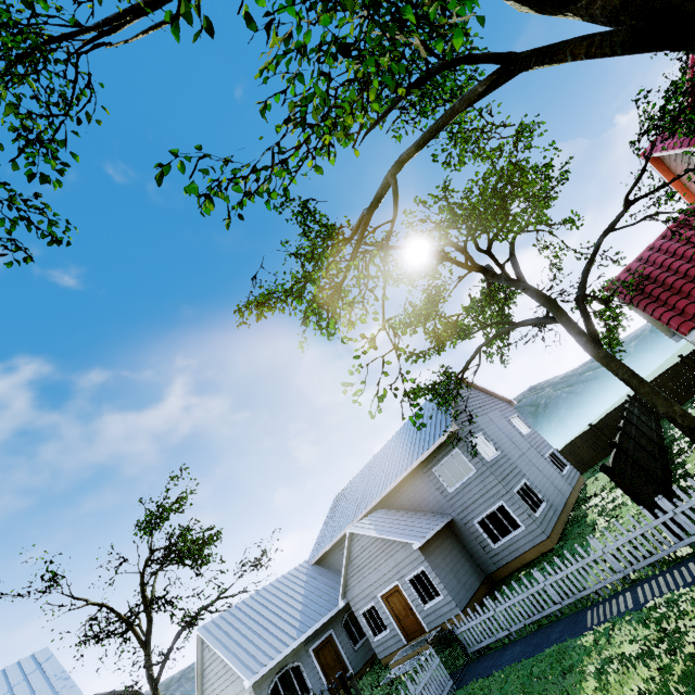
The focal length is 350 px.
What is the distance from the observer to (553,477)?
2000cm

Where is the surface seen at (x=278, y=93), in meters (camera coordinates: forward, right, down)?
(5.79, -1.15, -4.22)

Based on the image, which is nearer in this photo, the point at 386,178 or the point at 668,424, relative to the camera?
the point at 386,178

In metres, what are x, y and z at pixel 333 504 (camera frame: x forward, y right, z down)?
(28.36, -1.11, 12.81)

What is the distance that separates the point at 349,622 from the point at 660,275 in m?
23.0

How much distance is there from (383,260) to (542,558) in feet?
47.6

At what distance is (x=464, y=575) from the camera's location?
52.5ft

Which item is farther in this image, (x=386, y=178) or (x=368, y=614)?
(x=368, y=614)

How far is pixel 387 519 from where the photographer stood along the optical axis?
18578 millimetres

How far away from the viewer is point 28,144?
40.2 ft

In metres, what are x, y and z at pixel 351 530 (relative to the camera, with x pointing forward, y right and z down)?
(17.94, 0.20, 9.45)

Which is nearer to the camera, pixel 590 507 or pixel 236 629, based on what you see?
pixel 590 507

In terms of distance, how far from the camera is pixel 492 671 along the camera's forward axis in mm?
9805

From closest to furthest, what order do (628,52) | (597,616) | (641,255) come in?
1. (628,52)
2. (597,616)
3. (641,255)

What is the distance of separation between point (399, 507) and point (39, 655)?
59.1 ft

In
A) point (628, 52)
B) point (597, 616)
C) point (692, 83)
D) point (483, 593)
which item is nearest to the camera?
point (628, 52)

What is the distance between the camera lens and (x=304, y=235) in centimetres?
1468

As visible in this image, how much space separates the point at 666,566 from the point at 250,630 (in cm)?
1863

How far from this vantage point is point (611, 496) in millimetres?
15281

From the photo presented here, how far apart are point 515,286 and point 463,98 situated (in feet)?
22.9

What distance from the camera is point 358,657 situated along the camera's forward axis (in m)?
18.7

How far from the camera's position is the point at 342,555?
2267 cm

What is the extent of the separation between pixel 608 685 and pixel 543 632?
3.61m
